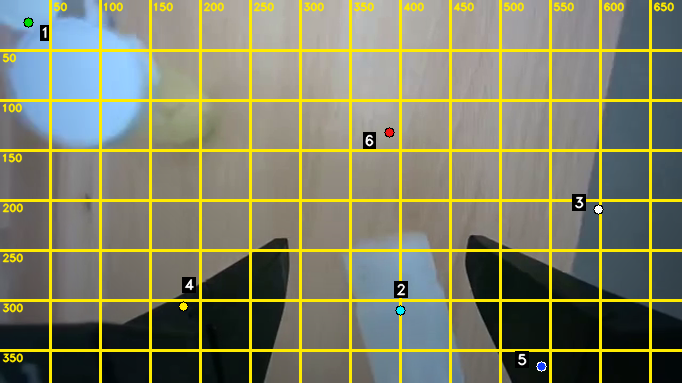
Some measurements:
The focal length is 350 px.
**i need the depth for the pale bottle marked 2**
146 mm

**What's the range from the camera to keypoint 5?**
71 mm

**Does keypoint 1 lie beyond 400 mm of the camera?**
no

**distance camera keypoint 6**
137 mm

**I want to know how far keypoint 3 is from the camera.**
1008 mm

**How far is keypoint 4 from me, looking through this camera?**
62 mm

